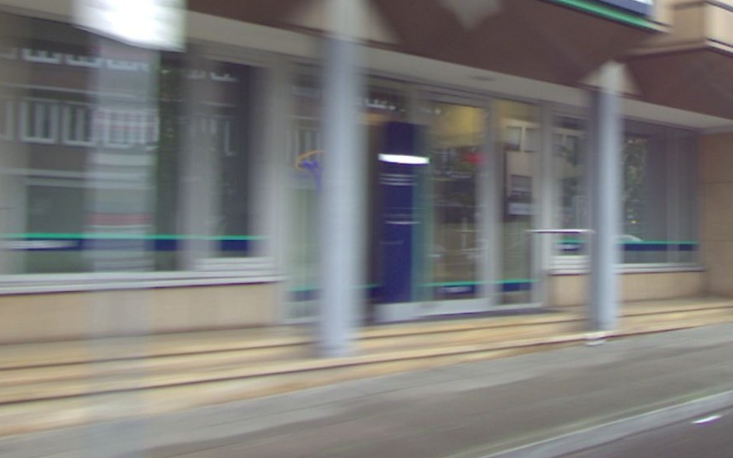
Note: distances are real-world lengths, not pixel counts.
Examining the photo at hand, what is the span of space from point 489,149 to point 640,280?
3.14m

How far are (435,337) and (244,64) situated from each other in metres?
3.10

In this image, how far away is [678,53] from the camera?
8774 mm

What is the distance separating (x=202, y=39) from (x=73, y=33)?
1.04m

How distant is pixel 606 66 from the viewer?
8.93 metres

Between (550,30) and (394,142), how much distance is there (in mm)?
1836

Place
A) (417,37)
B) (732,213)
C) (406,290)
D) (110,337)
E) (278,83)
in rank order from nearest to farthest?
(110,337), (417,37), (278,83), (406,290), (732,213)

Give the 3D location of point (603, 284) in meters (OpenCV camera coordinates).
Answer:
(2.66, 0.60, 8.98)

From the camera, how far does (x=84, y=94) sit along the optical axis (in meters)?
7.09

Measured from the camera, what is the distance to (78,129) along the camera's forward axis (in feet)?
23.1

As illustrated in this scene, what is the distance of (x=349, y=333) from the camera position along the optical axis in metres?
6.94

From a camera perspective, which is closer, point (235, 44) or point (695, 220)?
point (235, 44)

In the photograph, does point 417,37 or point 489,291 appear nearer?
point 417,37

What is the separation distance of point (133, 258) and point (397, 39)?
10.4 feet

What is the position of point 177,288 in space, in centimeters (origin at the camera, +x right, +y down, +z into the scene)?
(-157, 48, 708)

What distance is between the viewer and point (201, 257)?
23.9 ft

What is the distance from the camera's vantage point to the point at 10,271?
6.37 metres

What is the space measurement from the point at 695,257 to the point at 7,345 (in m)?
9.32

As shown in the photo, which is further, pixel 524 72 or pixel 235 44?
pixel 524 72

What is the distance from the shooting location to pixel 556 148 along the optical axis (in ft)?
34.4

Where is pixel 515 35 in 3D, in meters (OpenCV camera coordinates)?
(1.38, -1.72, 7.45)

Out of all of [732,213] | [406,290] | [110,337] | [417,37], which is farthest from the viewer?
[732,213]

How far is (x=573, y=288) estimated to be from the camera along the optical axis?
10.00 metres
